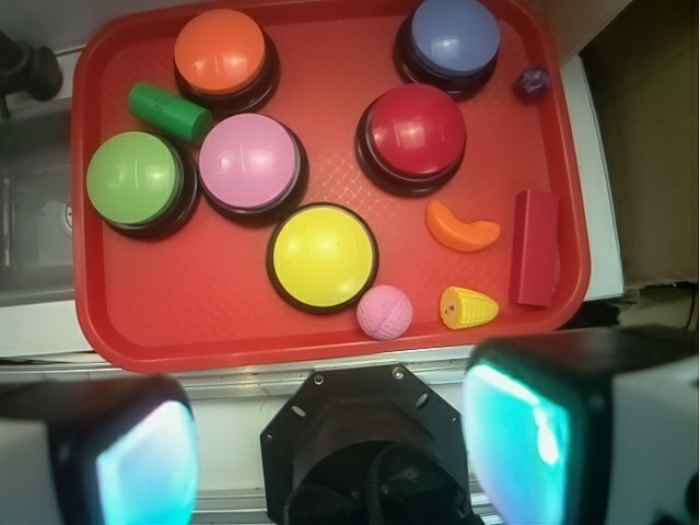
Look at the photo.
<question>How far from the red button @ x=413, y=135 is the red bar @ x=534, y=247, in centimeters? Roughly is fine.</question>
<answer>Around 13 cm.</answer>
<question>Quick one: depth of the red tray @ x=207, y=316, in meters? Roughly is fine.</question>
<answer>Estimated at 0.29 m.</answer>
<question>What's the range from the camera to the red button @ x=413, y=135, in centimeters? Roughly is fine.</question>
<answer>The red button @ x=413, y=135 sits about 26 cm away.</answer>
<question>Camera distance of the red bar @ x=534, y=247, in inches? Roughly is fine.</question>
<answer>Somewhere near 11 in.</answer>
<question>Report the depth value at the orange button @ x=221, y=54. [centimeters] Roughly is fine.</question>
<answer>Around 26 cm.</answer>
